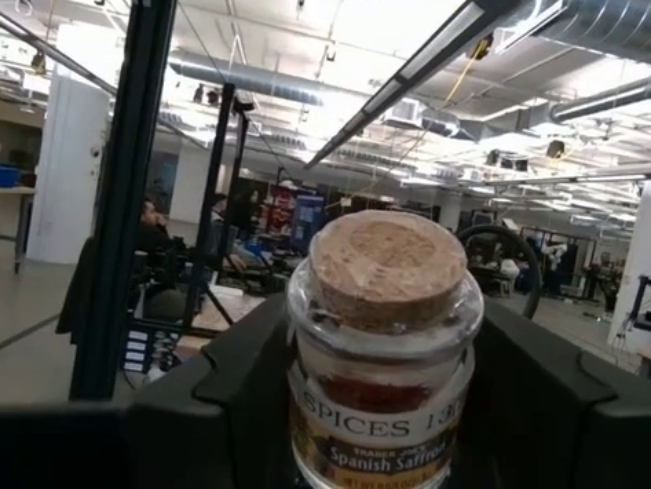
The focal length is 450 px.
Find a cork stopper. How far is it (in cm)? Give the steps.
Location: (387, 267)
Edges: (311, 272), (465, 272)
Size in pixels = 465 − 311 = 154 px
Physical size ≈ 2.9 cm
Distance = focal length × physical size ÷ size in pixels = 450 × 2.9 ÷ 154 = 8.5 cm
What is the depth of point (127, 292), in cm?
48.9
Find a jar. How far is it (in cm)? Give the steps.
Location: (381, 372)
Edges: (298, 351), (470, 349)
Size in pixels = √((470 − 298)² + (351 − 349)²) = 172 px
Physical size ≈ 3.4 cm
Distance = focal length × physical size ÷ size in pixels = 450 × 3.4 ÷ 172 = 8.9 cm
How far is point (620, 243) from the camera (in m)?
5.81
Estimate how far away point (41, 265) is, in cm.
516.9
